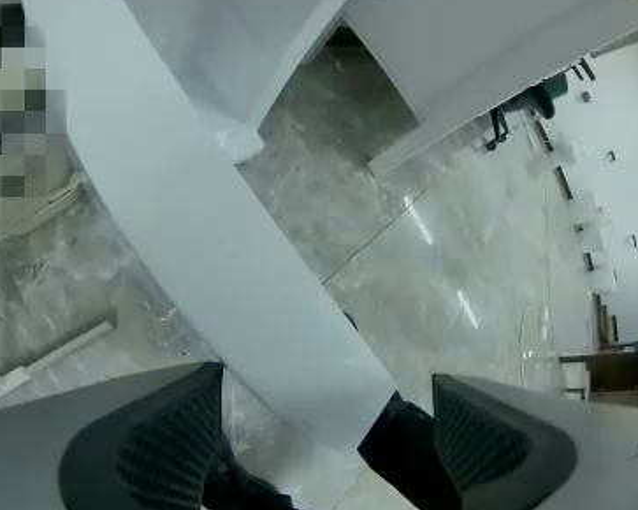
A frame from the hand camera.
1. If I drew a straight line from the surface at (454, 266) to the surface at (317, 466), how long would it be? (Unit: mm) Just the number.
742
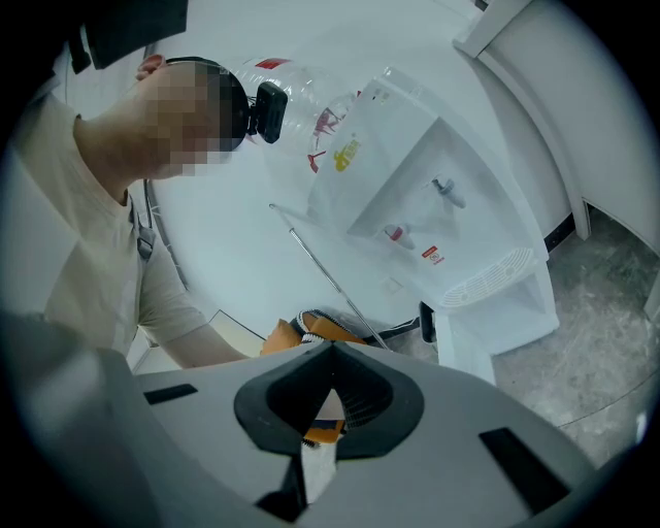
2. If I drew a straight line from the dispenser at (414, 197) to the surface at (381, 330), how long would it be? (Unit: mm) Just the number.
1008
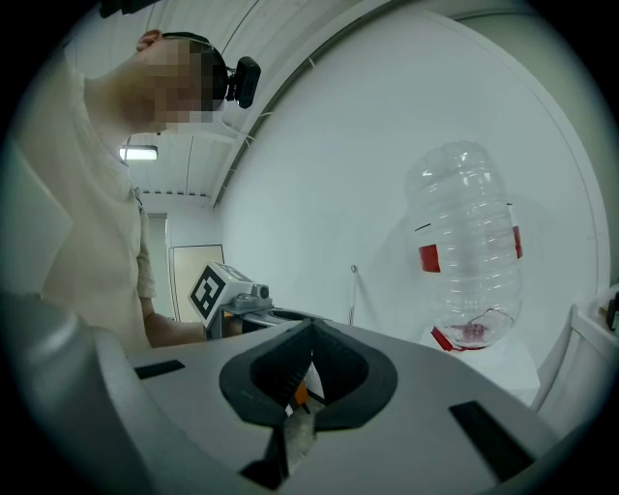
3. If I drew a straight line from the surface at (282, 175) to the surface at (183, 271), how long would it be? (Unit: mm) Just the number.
2472
